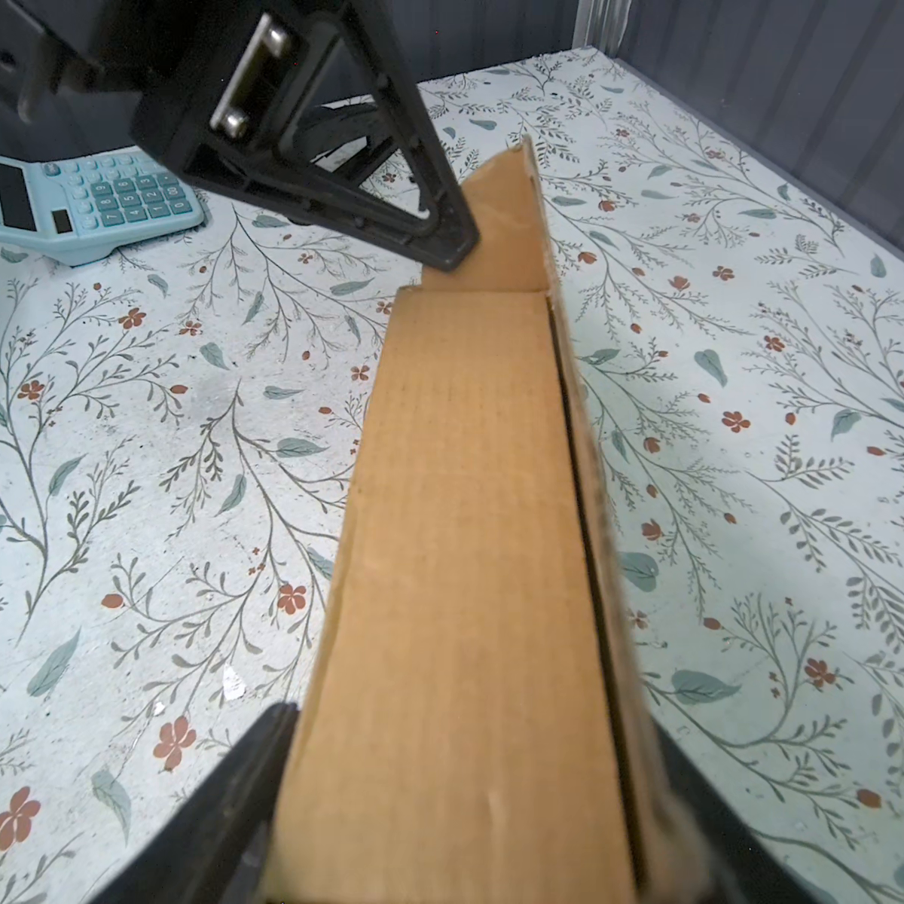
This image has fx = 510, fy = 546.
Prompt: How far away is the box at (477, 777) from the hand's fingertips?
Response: about 0.023 metres

